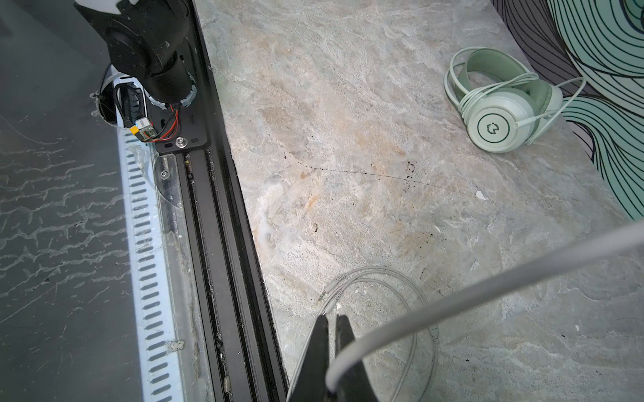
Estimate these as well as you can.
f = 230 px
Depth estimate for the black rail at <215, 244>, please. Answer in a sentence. The black rail at <215, 244> has a depth from the camera of 12.4 in.
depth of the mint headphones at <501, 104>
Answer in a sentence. The depth of the mint headphones at <501, 104> is 14.5 in.
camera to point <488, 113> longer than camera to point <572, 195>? No
